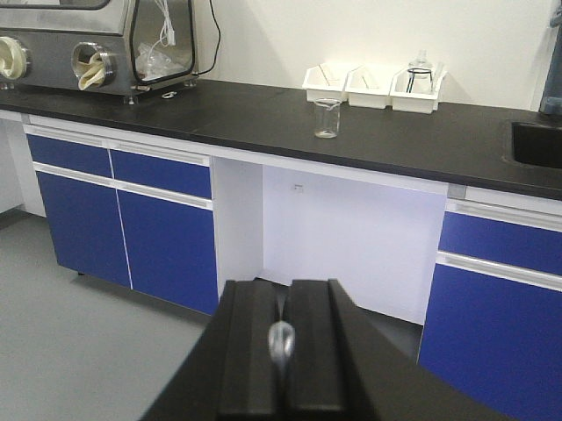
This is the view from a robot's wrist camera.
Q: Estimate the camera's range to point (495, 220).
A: 97.6 cm
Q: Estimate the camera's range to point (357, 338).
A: 8.8 cm
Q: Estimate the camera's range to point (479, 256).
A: 102.3 cm
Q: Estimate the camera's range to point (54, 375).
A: 139.1 cm
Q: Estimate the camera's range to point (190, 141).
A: 124.0 cm
